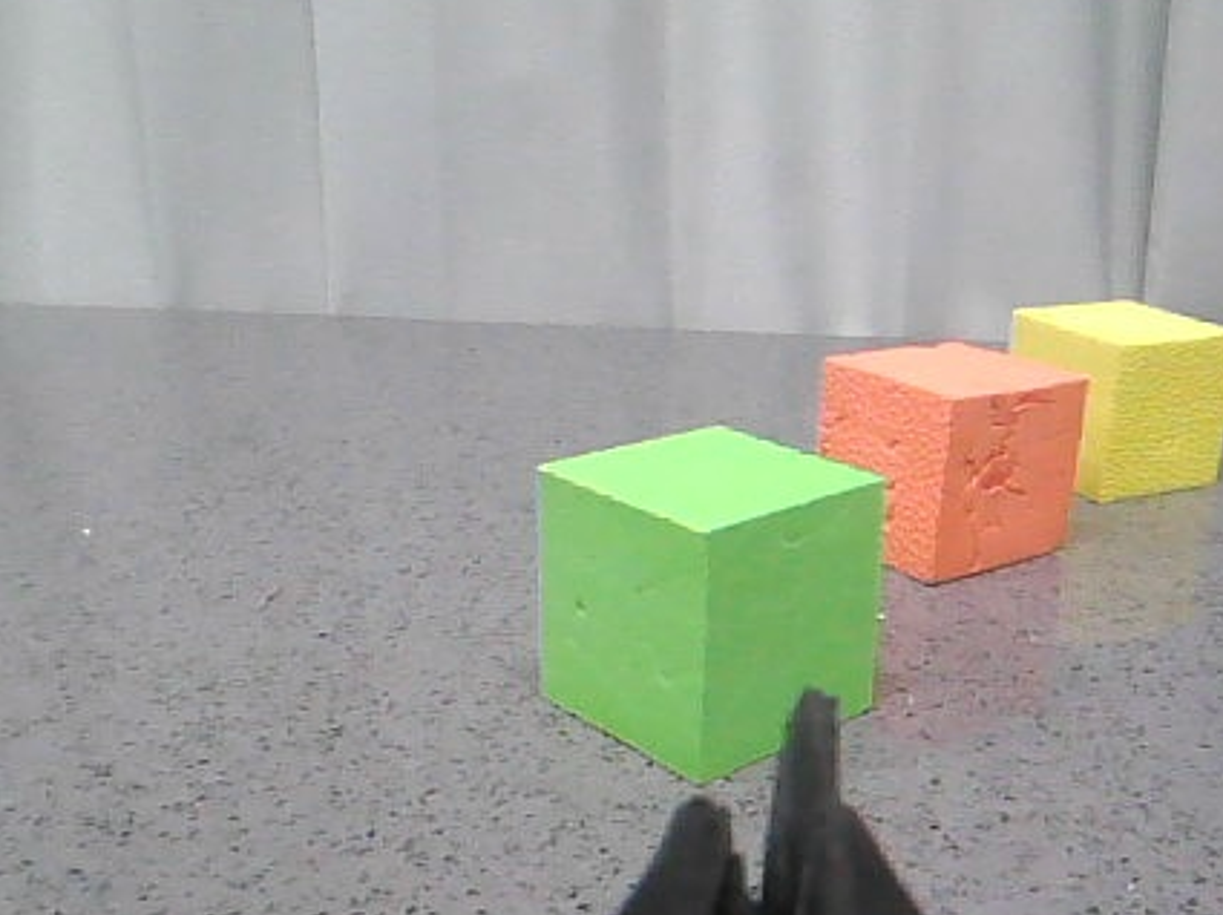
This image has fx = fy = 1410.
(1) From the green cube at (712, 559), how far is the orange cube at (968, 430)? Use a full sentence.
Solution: Measured in 3D, the distance from the green cube at (712, 559) to the orange cube at (968, 430) is 14.8 cm.
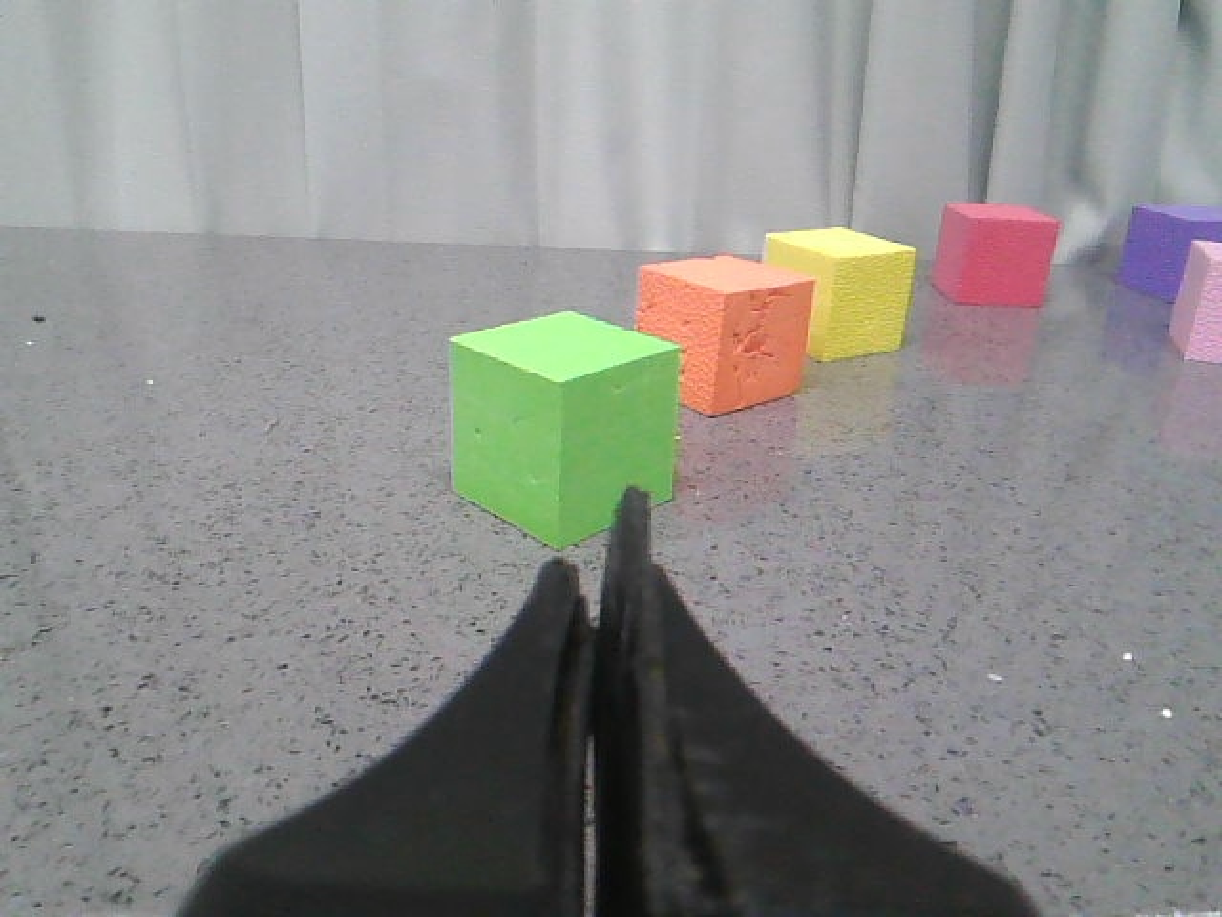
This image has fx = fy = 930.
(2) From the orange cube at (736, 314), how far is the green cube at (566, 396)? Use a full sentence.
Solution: Measured in 3D, the distance from the orange cube at (736, 314) to the green cube at (566, 396) is 14.8 cm.
